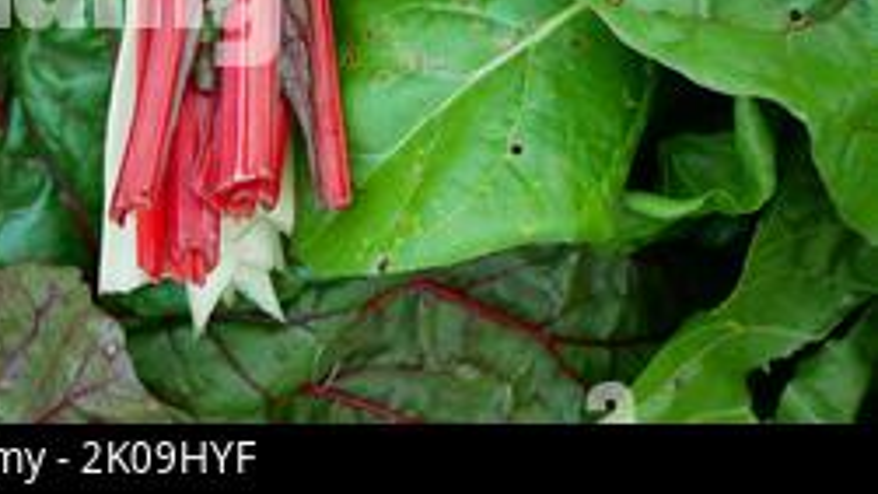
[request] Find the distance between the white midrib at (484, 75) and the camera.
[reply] 104.8 cm
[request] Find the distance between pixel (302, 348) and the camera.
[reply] 111.3 cm
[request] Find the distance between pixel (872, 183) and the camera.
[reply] 102.2 cm
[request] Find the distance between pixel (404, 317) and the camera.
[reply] 112.2 cm
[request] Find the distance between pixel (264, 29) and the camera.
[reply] 103.9 cm
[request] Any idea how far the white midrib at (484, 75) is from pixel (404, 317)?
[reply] 11.8 cm
